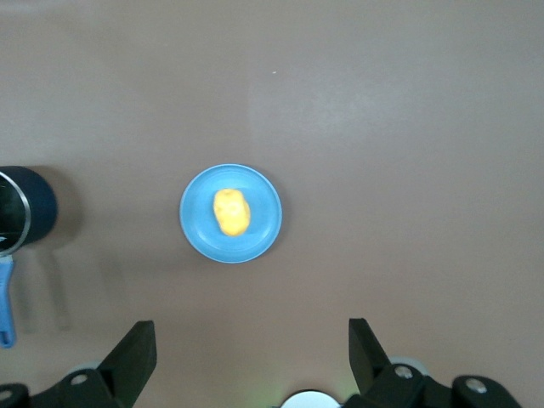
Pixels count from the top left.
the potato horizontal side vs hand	Left.
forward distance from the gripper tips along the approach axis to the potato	43 centimeters.
